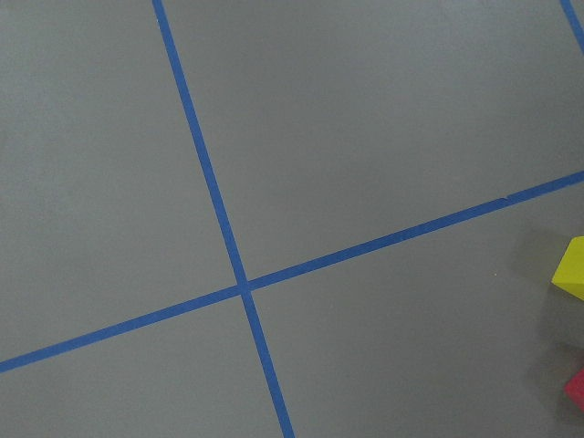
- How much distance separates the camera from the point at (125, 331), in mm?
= 414
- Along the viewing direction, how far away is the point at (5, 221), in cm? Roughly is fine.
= 43
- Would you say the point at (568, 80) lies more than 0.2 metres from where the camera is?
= Yes.
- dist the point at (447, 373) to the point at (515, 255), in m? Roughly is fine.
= 0.13
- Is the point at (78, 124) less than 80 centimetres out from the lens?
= Yes.
